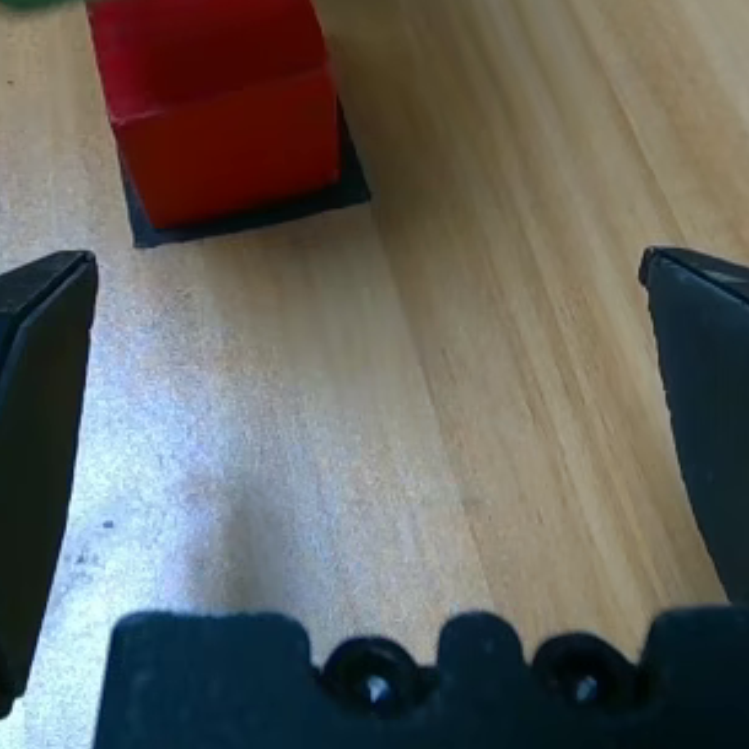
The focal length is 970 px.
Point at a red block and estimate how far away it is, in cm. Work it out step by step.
Location: (219, 89)
Endpoints: (110, 121), (329, 63)
Apparent size = √((329 - 110)² + (121 - 63)²) = 227 px
Real size ≈ 3.9 cm
Distance from the camera = focal length × real size / apparent size = 970 × 3.9 / 227 = 16.7 cm
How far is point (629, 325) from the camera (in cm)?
18.1
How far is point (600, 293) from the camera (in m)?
0.185
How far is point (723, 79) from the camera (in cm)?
20.6
